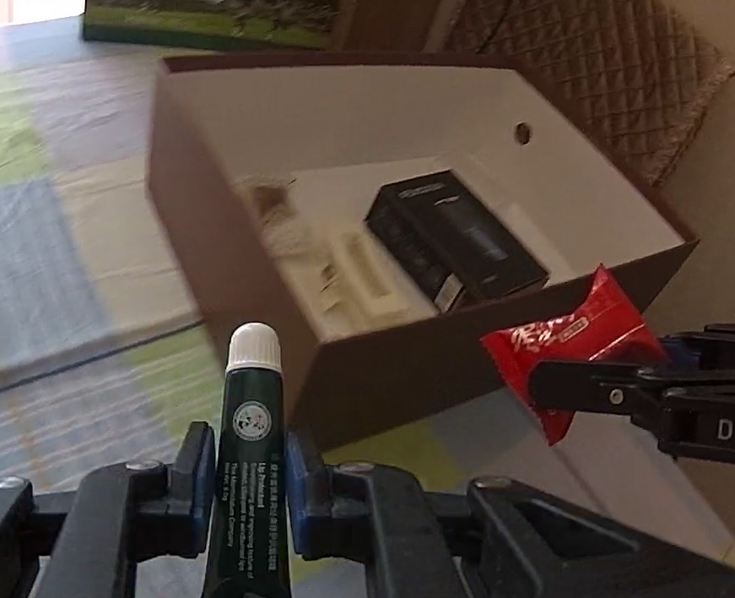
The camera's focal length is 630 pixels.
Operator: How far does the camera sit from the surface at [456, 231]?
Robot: About 470 millimetres.
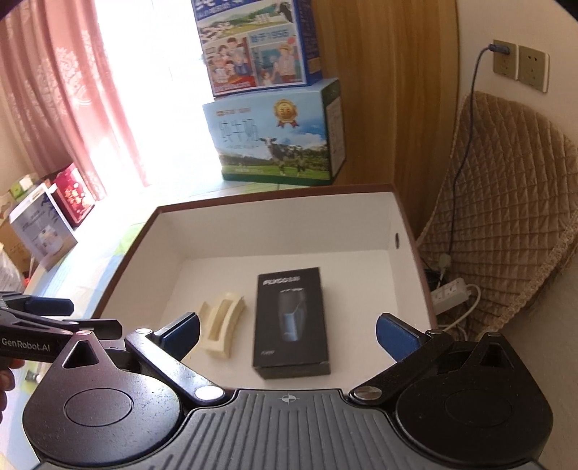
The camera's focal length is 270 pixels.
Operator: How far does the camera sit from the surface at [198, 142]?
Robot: About 1645 millimetres.
